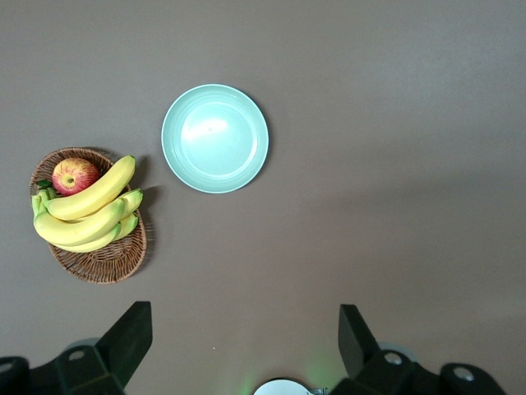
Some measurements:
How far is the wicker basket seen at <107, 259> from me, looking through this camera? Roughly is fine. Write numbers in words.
Twenty-six inches.
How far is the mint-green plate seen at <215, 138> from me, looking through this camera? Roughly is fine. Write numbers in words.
Twenty-four inches.
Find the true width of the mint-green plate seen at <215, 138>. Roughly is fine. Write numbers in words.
Eight inches.
